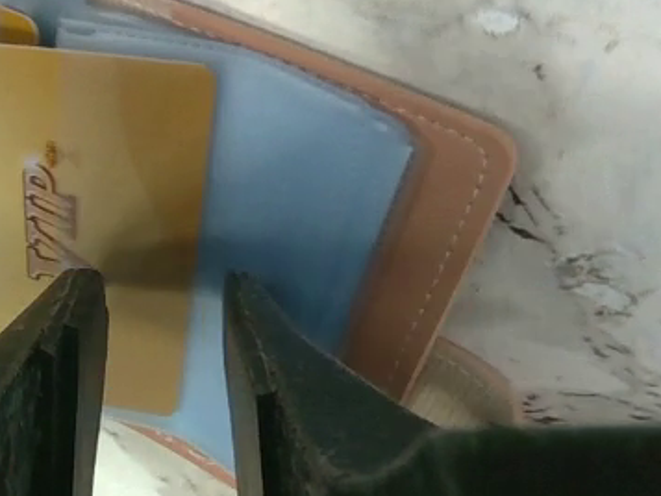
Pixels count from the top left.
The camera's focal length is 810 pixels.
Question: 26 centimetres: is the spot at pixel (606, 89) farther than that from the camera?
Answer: No

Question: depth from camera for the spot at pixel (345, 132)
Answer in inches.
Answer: 5.0 inches.

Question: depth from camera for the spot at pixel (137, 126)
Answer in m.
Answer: The spot at pixel (137, 126) sits about 0.130 metres away.

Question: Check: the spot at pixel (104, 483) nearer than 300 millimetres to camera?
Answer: Yes

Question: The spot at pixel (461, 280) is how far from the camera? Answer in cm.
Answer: I'd say 13.5 centimetres.

